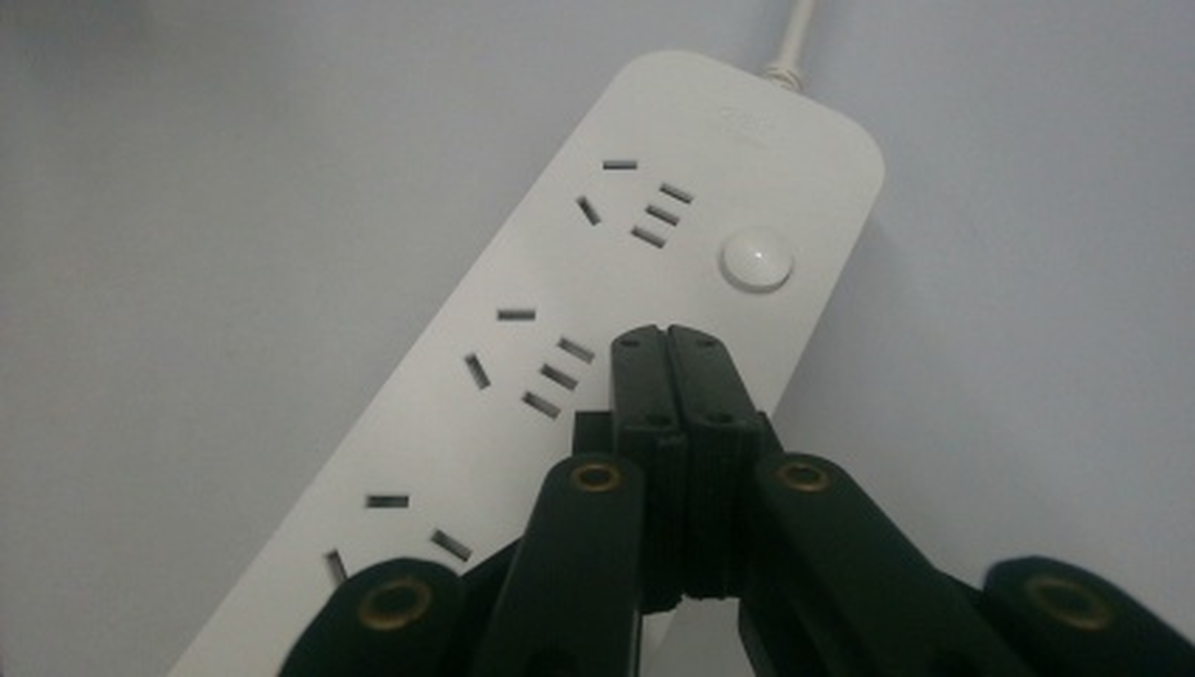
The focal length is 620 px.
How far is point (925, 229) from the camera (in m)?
0.168
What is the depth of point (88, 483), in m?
0.140
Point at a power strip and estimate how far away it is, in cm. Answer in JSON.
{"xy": [686, 218], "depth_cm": 13.2}
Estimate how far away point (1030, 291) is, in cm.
16.1
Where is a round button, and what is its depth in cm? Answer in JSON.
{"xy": [756, 252], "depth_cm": 12.7}
